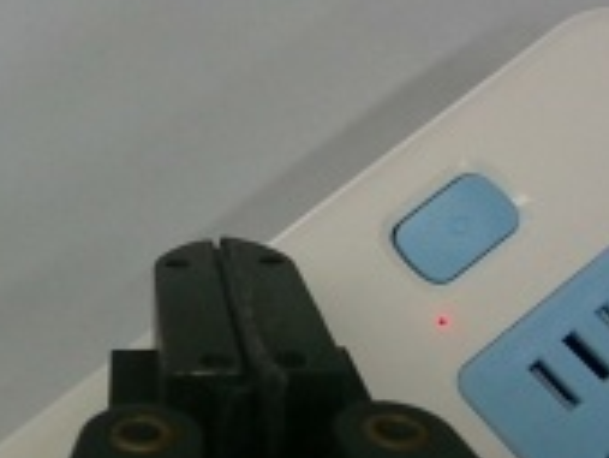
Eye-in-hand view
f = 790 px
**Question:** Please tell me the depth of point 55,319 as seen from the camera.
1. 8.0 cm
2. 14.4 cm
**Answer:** 2. 14.4 cm

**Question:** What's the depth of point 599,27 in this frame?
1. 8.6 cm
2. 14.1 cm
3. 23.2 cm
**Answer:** 2. 14.1 cm

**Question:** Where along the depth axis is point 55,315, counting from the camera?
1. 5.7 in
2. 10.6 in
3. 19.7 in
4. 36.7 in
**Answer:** 1. 5.7 in

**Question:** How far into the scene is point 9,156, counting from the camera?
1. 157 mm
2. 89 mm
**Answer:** 1. 157 mm

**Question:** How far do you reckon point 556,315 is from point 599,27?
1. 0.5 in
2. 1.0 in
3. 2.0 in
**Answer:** 3. 2.0 in

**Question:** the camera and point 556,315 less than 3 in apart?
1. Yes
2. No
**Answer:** 2. No

